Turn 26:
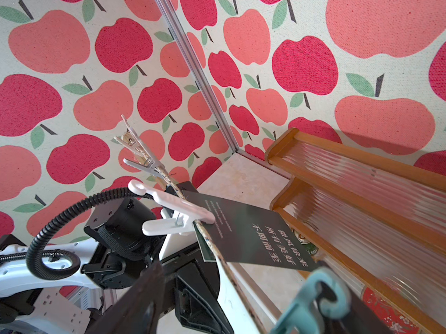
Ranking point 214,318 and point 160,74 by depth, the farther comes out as point 160,74.
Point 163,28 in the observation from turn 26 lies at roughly 76 cm from the camera.
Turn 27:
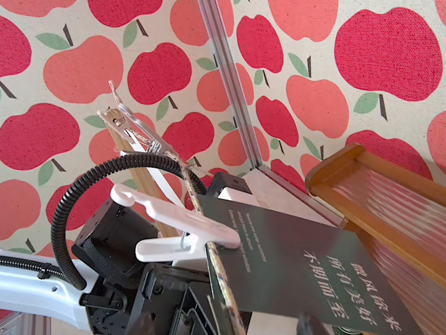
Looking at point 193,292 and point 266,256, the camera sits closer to point 266,256.
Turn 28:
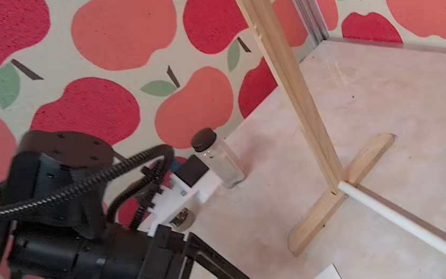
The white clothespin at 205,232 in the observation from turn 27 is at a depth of 18 cm.
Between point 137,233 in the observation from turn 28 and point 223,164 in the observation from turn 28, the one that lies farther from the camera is point 223,164 in the observation from turn 28.
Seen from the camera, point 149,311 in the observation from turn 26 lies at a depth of 9 cm.
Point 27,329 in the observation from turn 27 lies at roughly 83 cm from the camera.
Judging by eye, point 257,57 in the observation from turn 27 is 79 cm from the camera.
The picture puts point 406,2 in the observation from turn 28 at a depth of 63 cm.
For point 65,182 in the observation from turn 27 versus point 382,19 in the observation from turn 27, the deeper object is point 65,182 in the observation from turn 27.
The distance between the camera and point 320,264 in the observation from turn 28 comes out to 45 cm.
